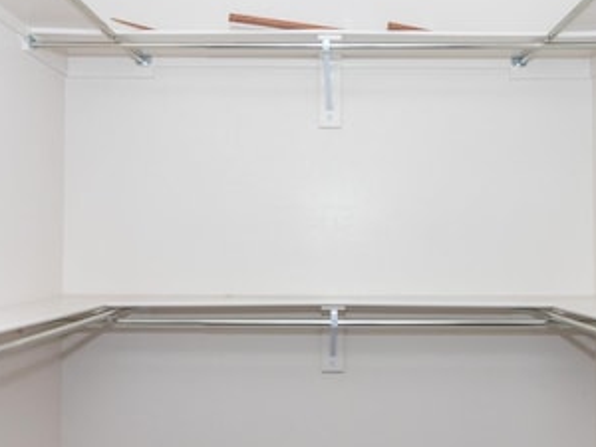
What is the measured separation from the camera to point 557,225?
2.48 meters

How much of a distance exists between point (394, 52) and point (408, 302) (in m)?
1.03

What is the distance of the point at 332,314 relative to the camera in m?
2.22

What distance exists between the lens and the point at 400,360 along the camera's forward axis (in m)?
2.50

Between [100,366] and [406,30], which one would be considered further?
[100,366]

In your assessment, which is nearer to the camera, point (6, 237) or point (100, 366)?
point (6, 237)

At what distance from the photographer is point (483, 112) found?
2503 millimetres

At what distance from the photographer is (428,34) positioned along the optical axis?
204 cm

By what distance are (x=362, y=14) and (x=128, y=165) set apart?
119 centimetres

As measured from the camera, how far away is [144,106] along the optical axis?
8.49ft

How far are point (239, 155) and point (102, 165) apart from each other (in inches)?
23.3

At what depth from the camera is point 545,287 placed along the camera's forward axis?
8.08 feet

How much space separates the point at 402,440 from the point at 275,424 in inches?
21.8

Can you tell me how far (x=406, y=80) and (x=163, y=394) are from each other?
1.71 meters

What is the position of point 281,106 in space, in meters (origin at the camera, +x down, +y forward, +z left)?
(-0.50, 2.55, 0.06)

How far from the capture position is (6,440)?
2.15 metres

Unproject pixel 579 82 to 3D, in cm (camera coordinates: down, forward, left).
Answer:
(-61, 248, -123)

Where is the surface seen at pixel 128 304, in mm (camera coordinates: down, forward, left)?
(305, 2219, 623)

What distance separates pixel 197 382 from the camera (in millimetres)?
2544

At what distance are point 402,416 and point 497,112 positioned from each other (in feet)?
4.53
